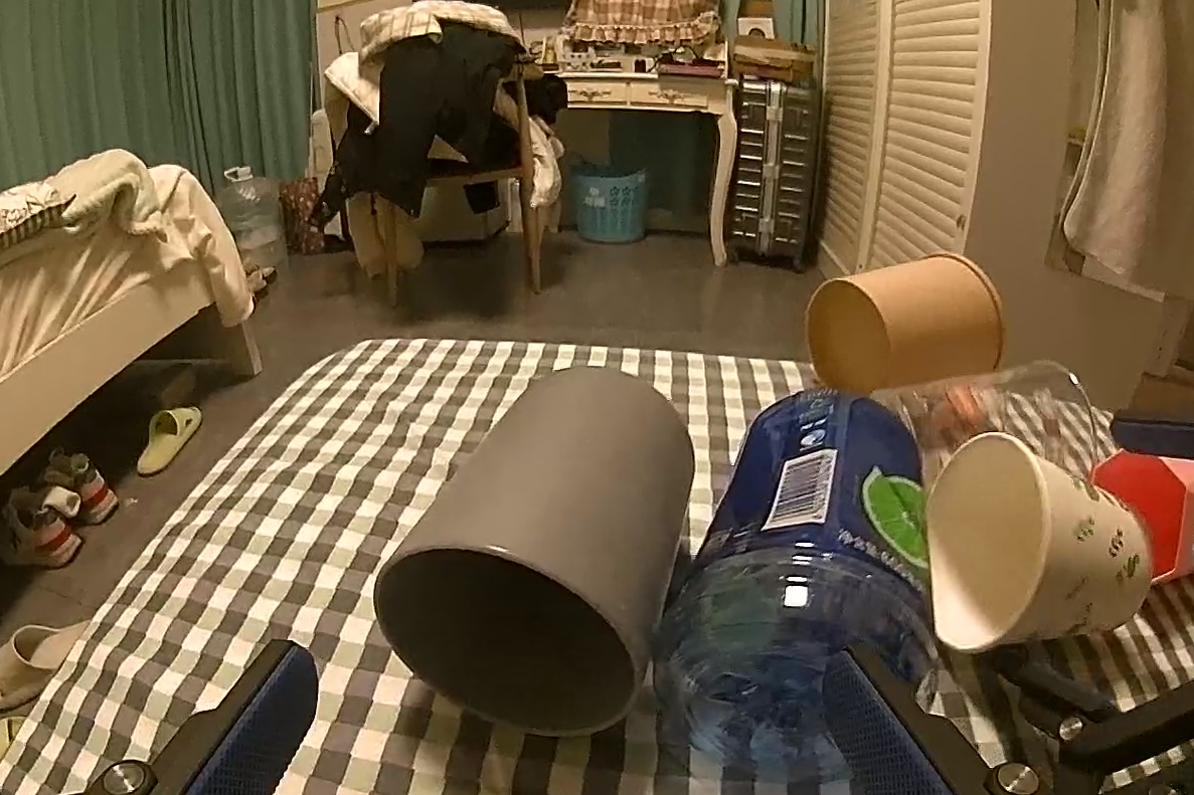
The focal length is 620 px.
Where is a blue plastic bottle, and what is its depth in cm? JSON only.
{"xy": [811, 562], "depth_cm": 12.5}
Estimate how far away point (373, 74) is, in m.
1.309
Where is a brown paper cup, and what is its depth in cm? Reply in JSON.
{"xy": [917, 321], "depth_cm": 26.3}
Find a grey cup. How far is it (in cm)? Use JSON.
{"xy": [520, 598], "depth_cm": 18.9}
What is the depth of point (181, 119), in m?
2.477
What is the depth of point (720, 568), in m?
0.138
